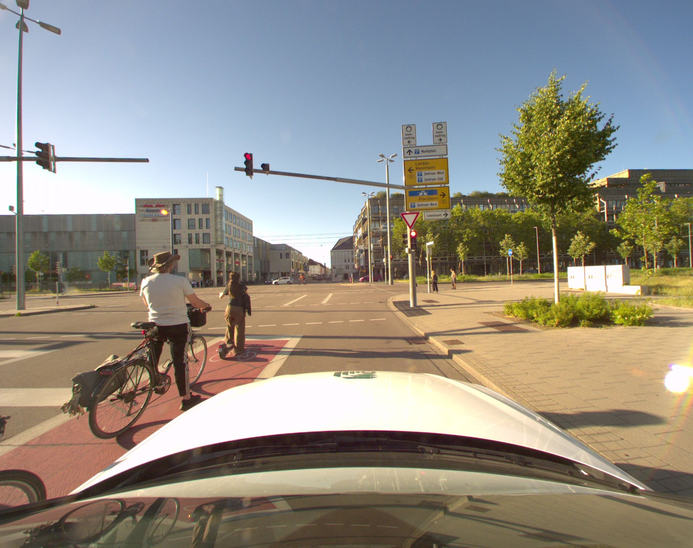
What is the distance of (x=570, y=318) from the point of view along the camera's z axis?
6689mm

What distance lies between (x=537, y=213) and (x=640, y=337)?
12.9ft

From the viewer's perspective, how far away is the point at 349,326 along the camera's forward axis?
7.56 m

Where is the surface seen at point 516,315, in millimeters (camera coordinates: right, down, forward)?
(4877, 1249, 7658)

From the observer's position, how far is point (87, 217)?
59.6 metres

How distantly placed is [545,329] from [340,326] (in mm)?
5057

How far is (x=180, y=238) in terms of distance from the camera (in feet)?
200

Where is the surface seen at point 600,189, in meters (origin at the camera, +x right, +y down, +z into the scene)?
(6.51, -2.13, 6.78)

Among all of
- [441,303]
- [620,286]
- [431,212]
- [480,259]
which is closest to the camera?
[431,212]

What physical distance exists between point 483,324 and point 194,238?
68.6 m

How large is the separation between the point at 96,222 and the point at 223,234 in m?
27.9

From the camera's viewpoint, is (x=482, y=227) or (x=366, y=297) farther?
(x=482, y=227)

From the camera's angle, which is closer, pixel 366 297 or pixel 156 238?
pixel 366 297

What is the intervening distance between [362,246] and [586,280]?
176 ft

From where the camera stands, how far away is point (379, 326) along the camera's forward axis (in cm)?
742

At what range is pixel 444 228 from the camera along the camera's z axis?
58575 mm

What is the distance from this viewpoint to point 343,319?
8.60 m

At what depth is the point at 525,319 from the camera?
709cm

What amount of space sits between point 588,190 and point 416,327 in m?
5.73

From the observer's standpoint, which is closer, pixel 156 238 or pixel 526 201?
pixel 526 201

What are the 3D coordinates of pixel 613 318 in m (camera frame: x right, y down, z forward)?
(6.29, 1.09, 6.23)

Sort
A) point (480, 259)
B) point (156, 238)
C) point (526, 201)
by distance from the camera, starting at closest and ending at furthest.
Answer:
point (526, 201) → point (156, 238) → point (480, 259)

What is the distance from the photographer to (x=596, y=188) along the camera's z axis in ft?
22.5
